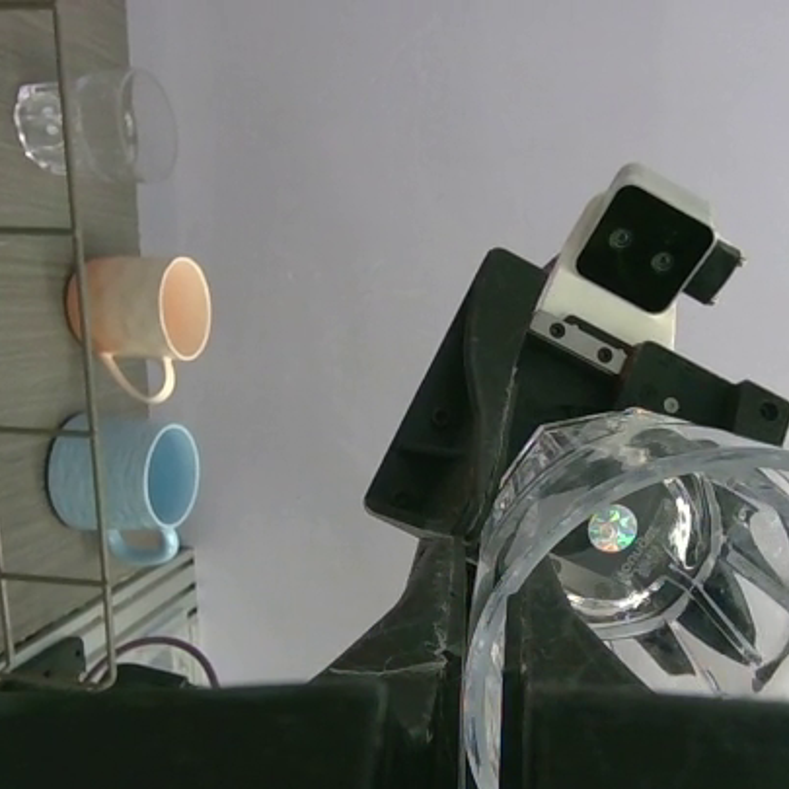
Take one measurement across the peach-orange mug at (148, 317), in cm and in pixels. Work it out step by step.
True size ≈ 12.4 cm
Endpoints: (148, 258), (148, 402)
Apparent size = 402 - 258 = 144 px
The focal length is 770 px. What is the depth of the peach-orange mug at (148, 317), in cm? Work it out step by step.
Depth = focal length × true size / apparent size = 770 × 12.4 / 144 = 66.3 cm
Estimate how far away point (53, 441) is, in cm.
63.0
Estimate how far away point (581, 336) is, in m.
0.286
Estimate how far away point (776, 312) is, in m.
0.752
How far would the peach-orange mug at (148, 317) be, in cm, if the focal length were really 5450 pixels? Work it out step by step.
Depth = focal length × true size / apparent size = 5450 × 12.4 / 144 = 469.3 cm
